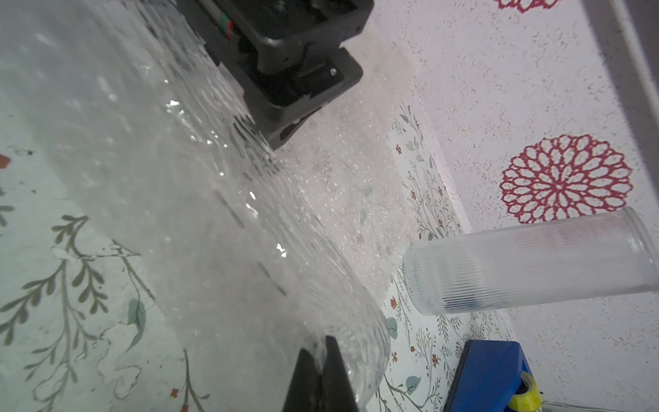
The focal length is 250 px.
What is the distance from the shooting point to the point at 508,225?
53.4cm

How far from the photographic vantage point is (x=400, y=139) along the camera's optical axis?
1.454 feet

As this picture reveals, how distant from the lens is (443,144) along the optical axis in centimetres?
55.1

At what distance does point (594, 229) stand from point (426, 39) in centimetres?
43.1

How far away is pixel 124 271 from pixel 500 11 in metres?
0.604

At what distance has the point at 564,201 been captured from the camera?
475 mm

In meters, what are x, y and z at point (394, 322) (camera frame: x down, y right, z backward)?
(0.119, 0.071, -0.280)

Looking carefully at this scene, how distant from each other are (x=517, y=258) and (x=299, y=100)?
26.5cm

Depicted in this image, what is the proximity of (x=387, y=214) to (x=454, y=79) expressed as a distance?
1.104ft

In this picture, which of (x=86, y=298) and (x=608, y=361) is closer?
(x=86, y=298)

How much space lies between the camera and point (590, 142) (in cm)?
43.3

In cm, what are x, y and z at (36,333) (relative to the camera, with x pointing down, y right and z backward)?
(5.0, -12.3, -10.1)

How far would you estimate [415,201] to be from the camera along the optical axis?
1.347 ft

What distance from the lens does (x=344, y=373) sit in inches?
2.93

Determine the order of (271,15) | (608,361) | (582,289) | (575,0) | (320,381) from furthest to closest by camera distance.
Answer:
1. (608,361)
2. (575,0)
3. (582,289)
4. (271,15)
5. (320,381)

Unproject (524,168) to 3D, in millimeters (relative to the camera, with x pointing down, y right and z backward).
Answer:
(-66, 364, -491)

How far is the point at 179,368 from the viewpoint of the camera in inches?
5.19

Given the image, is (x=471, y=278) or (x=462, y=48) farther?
(x=462, y=48)

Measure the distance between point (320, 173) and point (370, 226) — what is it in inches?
3.41

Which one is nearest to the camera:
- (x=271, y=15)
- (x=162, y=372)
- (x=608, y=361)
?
(x=271, y=15)

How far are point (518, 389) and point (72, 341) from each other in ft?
1.378

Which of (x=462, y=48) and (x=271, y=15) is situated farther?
(x=462, y=48)

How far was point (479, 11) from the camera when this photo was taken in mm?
453
